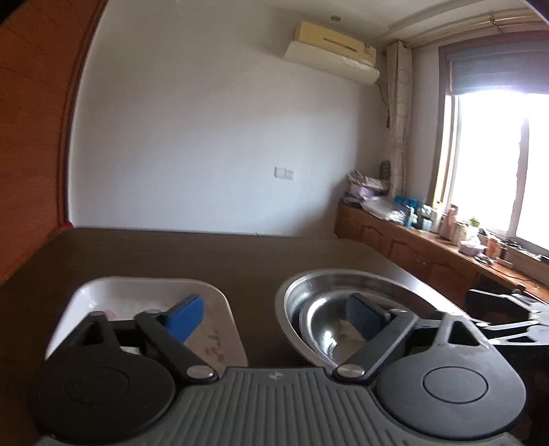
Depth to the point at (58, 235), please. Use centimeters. 34.4 centimeters.
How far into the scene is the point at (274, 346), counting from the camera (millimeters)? 215 millimeters.
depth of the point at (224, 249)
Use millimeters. 422 millimeters.
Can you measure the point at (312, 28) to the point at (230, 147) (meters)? 1.241 meters.
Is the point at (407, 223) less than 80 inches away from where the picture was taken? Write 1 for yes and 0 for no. 1
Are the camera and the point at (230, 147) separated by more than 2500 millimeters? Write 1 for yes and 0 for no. 0
